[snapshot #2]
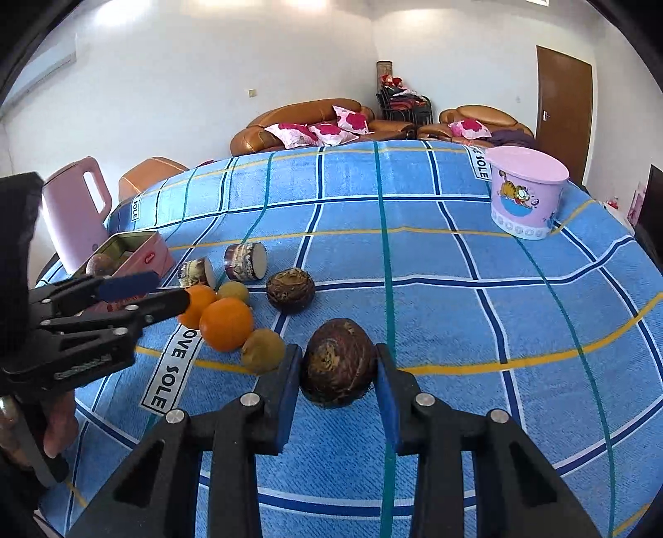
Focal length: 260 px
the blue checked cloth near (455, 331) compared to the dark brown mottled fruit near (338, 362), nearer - The dark brown mottled fruit
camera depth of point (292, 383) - 9.1 centimeters
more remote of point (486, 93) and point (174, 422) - Point (486, 93)
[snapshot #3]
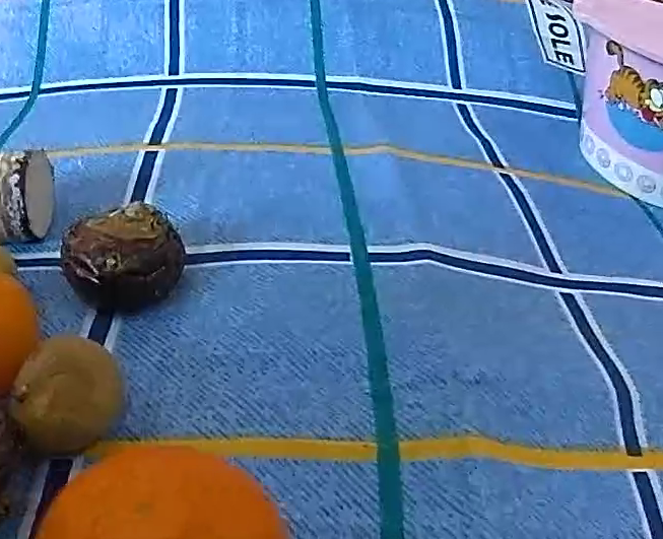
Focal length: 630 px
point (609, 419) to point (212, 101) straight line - 23.6 centimeters
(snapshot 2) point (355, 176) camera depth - 31.8 centimeters
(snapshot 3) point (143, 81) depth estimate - 32.3 centimeters
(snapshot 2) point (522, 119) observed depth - 221.3 centimeters
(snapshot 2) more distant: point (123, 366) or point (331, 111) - Point (331, 111)
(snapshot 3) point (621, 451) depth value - 15.9 centimeters
